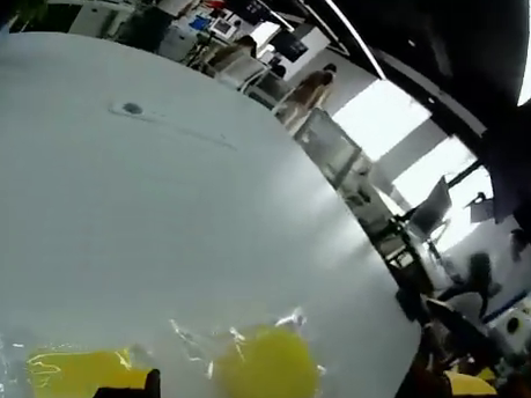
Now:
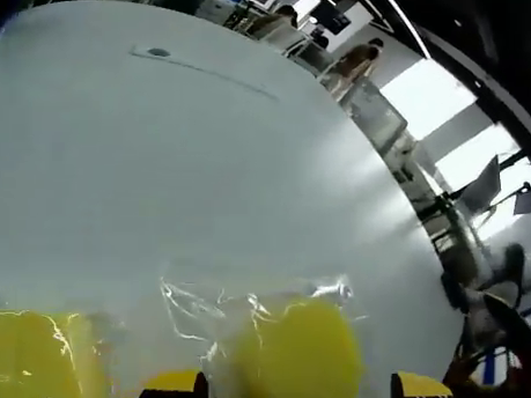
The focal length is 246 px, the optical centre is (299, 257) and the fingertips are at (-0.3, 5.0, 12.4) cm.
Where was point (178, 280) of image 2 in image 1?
[182, 321]
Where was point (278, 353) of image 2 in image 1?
[254, 368]
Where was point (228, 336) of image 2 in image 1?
[220, 357]
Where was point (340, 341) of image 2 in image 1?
[297, 358]
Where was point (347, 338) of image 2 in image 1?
[302, 355]
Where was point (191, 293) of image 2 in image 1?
[192, 329]
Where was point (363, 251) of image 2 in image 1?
[325, 276]
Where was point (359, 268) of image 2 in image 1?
[321, 292]
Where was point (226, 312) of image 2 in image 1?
[217, 341]
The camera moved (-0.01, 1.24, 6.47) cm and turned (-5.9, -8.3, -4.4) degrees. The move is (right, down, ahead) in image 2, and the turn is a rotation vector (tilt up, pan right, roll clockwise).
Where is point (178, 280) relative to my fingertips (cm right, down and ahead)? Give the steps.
Match in image 1: (182, 321)
Lens distortion: too large to triangulate
Estimated depth ≈ 13.1 cm
Right of the camera ≈ -7.1 cm
Down from the camera ≈ 1.4 cm
From the fingertips = (right, down, depth) - fingertips = (-7.1, 1.4, 13.1) - (-0.3, 5.0, 12.4) = (-6.8, -3.6, 0.7) cm
Is that point where the fingertips would close? no
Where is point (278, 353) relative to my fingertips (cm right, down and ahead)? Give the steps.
Match in image 1: (254, 368)
Lens distortion: too large to triangulate
Estimated depth ≈ 11.6 cm
Right of the camera ≈ -1.1 cm
Down from the camera ≈ 4.9 cm
From the fingertips = (right, down, depth) - fingertips = (-1.1, 4.9, 11.6) - (-0.3, 5.0, 12.4) = (-0.8, -0.1, -0.8) cm
Is that point where the fingertips would close? yes
